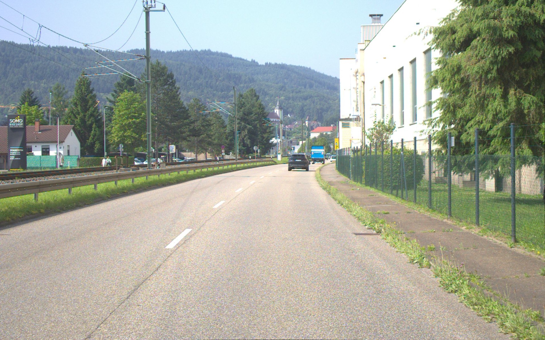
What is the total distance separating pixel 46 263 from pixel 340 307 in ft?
16.8

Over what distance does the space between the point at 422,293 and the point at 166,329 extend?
352 centimetres

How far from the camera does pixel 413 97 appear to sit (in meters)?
63.6

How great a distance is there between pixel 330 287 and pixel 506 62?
8.19m

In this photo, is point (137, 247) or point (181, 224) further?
point (181, 224)

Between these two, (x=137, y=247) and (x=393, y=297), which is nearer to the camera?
(x=393, y=297)

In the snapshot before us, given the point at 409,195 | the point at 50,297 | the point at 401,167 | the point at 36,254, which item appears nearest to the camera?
the point at 50,297

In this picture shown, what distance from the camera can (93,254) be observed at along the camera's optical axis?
14.6 m

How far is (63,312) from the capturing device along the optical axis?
9233mm

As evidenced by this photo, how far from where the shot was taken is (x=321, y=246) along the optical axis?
16.3 metres

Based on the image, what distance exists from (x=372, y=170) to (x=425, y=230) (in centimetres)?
2469

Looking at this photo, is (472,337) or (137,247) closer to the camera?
(472,337)

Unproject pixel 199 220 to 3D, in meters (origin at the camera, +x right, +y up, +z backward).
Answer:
(-1.62, -1.22, -22.02)

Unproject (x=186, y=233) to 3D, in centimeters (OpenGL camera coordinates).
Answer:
(-159, -127, -1843)

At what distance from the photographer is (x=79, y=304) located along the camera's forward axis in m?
9.76

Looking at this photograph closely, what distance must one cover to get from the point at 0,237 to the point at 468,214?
977cm

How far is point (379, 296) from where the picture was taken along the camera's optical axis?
34.8 ft

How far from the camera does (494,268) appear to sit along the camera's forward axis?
1232 cm

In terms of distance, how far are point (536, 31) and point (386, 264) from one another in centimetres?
634

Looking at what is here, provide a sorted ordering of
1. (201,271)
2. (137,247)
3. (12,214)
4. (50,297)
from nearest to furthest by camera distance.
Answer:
(50,297), (201,271), (137,247), (12,214)

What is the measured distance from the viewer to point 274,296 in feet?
34.6

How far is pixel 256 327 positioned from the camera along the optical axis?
28.2ft

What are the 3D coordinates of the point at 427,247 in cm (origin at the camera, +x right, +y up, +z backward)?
(244, -125, -1516)
